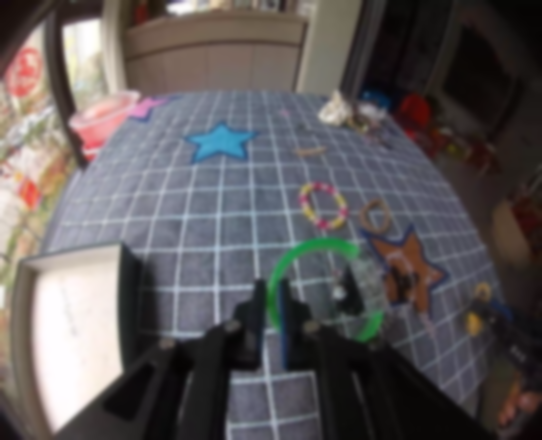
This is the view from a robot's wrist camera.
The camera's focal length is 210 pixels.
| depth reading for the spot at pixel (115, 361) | 0.12 metres |
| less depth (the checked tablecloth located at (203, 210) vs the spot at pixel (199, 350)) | the spot at pixel (199, 350) |
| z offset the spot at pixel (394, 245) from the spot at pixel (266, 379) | 0.09 metres |
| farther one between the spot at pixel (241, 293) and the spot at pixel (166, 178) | the spot at pixel (166, 178) |
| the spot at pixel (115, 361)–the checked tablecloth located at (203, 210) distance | 0.19 metres |
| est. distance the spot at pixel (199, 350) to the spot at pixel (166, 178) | 0.25 metres |
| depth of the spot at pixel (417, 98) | 1.11 metres |
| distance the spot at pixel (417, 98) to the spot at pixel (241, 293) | 1.87 metres |
